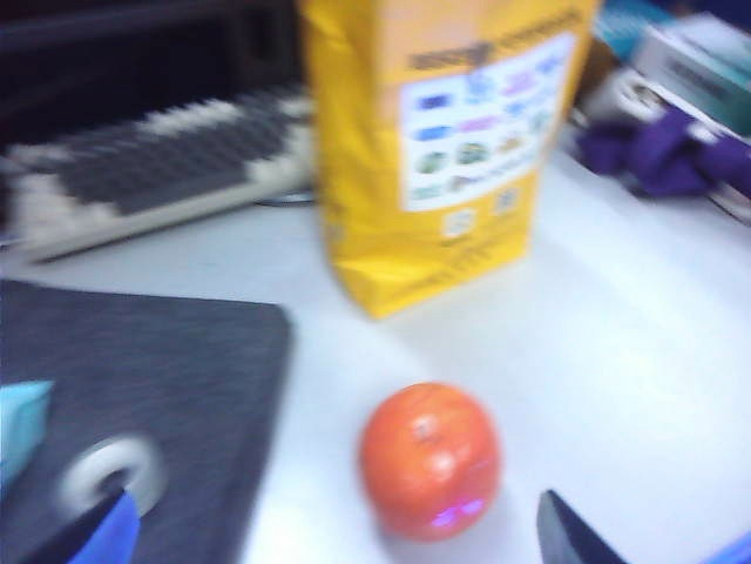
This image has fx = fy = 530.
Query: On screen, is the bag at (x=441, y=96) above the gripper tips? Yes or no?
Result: yes
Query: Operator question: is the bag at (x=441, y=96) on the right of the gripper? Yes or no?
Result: yes
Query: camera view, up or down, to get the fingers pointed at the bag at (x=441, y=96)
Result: up
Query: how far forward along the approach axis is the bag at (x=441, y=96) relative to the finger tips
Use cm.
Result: approx. 23.2 cm
